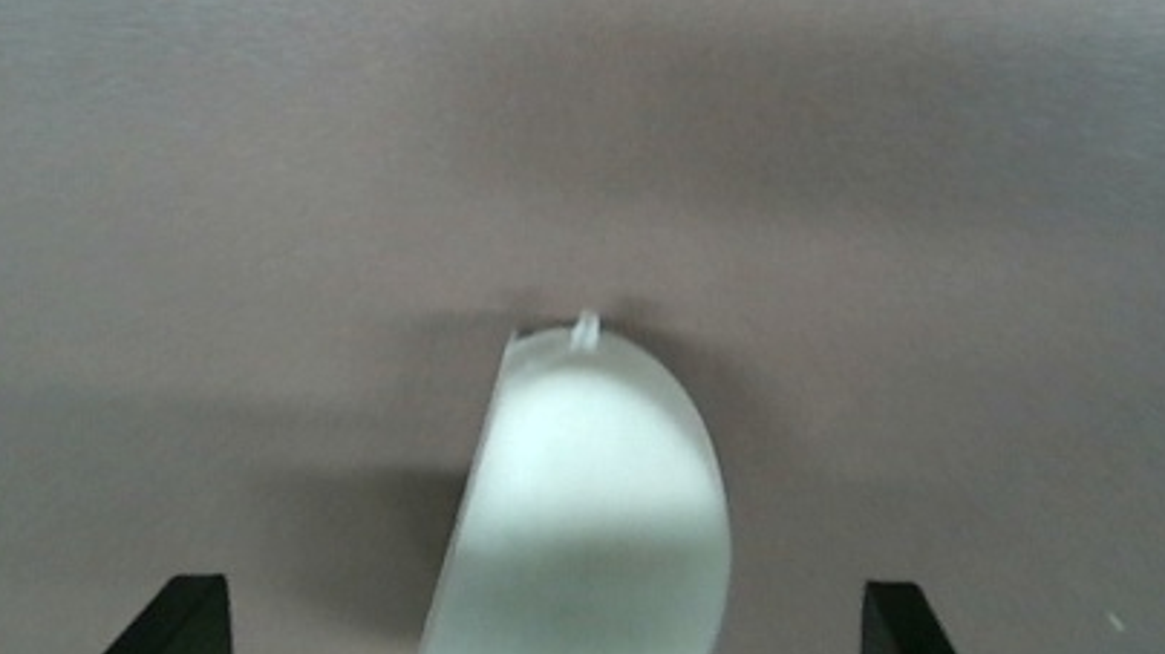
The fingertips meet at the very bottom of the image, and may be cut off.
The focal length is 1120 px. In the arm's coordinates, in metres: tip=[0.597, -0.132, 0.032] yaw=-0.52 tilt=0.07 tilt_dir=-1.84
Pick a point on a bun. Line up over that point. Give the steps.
Bun: pixel (569, 569)
Going straight down, the gripper lands at: (545, 640)
Gap right in the picture ≈ 0.004 m
Gap up in the picture ≈ 0.011 m
Picture right, in the arm's axes = (cos(yaw), sin(yaw)) = (cos(-0.52), sin(-0.52)) = (0.868, -0.497)
Picture up, in the arm's axes = (-sin(yaw), cos(yaw)) = (0.497, 0.868)
Move = gap right · picture right + gap up · picture up = 0.004 · (0.868, -0.497) + 0.011 · (0.497, 0.868) = (0.009, 0.008) m
New position = tip + move = (0.597, -0.132) + (0.009, 0.008) = (0.606, -0.124) m
Distance to move = √(0.009² + 0.008²) = 0.012 m
Lined up already (within 0.02 m)? 0.012 < 0.02, so yes
